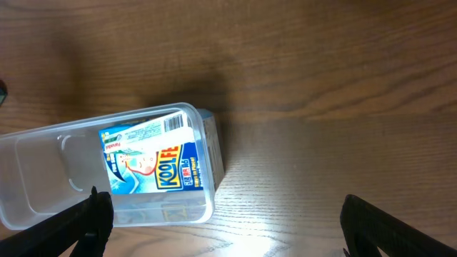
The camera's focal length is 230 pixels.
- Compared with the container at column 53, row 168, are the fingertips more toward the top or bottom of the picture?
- The fingertips are nearer the bottom of the picture than the container at column 53, row 168.
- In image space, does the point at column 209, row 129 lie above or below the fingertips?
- The point at column 209, row 129 appears above the fingertips in the photo.
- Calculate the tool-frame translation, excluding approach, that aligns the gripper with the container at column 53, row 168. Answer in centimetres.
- Move 30.3 cm left and 15.9 cm down.
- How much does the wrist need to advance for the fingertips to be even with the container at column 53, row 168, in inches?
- The container at column 53, row 168: 10.2 in.
